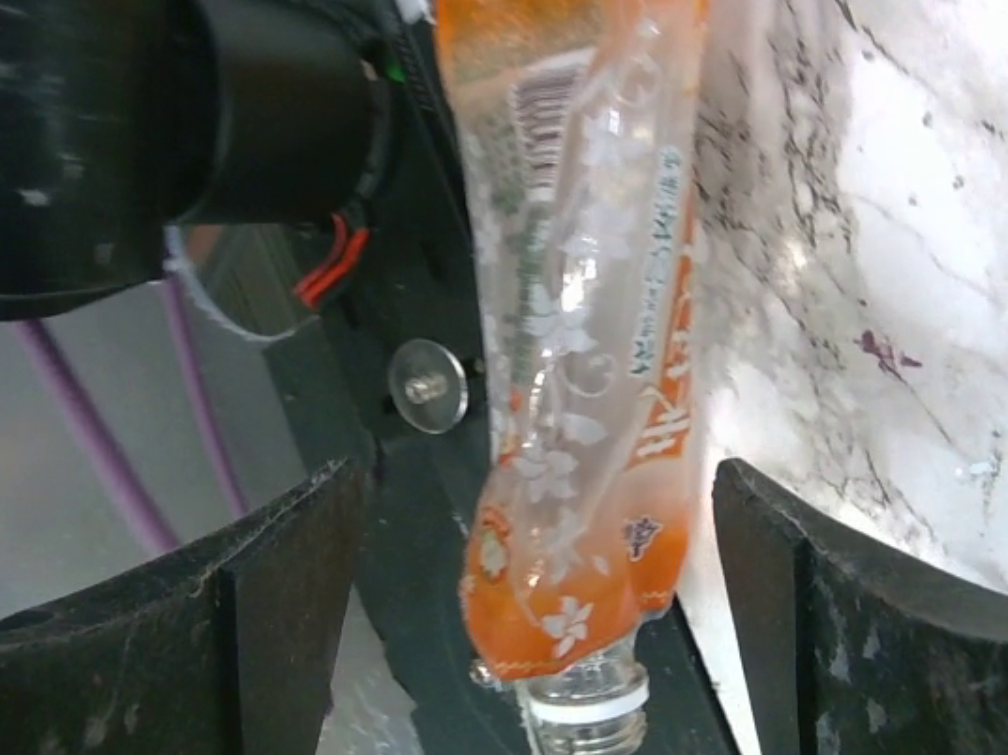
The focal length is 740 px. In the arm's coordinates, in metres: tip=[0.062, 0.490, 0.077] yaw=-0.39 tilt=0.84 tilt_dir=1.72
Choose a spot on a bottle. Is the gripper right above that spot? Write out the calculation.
Bottle: pixel (569, 21)
Where the gripper would land: (541, 473)
Gap right in the image ≈ 0.000 m
Gap up in the image ≈ 0.091 m
Image right, in the arm's axes = (cos(yaw), sin(yaw)) = (cos(-0.39), sin(-0.39)) = (0.925, -0.380)
Image up, in the arm's axes = (-sin(yaw), cos(yaw)) = (0.380, 0.925)
Move = gap right × image right + gap up × image up = 0.000 × (0.925, -0.380) + 0.091 × (0.380, 0.925) = (0.035, 0.084) m
Target = tip + move = (0.062, 0.490) + (0.035, 0.084) = (0.097, 0.574) m
Distance to move = √(0.035² + 0.084²) = 0.091 m
Lined up (within 0.02 m)? 0.091 ≥ 0.02, so no
